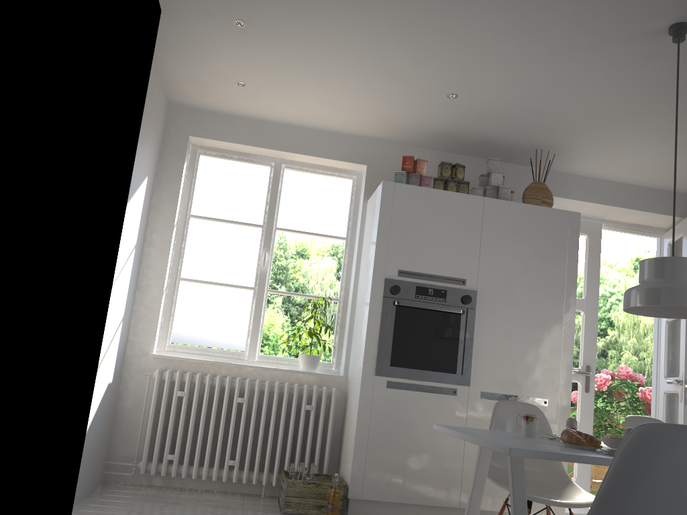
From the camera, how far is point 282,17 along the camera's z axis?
3.01 m

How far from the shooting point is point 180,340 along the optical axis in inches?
164

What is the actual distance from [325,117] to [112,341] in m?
2.03

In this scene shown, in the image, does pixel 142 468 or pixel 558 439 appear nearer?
pixel 558 439

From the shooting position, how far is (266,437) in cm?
399

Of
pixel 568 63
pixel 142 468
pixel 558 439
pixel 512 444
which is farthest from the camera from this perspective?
pixel 142 468

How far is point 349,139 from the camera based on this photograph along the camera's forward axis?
4.37m

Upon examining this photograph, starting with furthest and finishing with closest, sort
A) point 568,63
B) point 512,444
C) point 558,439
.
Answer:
point 568,63, point 558,439, point 512,444

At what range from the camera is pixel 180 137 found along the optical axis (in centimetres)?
418

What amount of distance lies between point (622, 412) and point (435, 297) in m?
3.30

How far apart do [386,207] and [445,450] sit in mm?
1559

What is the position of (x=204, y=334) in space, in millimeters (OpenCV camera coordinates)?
(-979, 379, 4203)

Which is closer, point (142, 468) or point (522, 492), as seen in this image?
point (522, 492)

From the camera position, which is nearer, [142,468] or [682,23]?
[682,23]

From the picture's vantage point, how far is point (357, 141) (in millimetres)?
4381

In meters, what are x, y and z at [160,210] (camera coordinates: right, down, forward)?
(-1.26, -0.48, 4.09)

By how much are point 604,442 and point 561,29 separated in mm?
1908

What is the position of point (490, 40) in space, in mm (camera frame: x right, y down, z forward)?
(742, -1210, 2995)

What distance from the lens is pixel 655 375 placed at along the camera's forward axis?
489 cm

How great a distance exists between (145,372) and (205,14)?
7.35 feet

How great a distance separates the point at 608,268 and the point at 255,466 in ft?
39.2

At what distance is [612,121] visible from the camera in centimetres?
369

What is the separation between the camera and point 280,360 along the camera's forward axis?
4235mm
